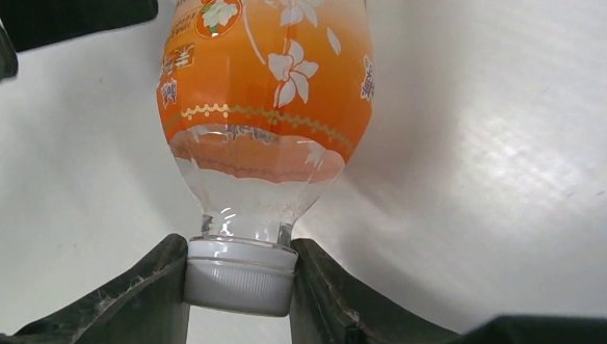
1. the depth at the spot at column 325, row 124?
120 millimeters
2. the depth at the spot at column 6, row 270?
315 millimeters
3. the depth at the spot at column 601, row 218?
149 millimeters
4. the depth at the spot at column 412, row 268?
174 millimeters
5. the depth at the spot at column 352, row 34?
126 millimeters
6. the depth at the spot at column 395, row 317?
82 millimeters
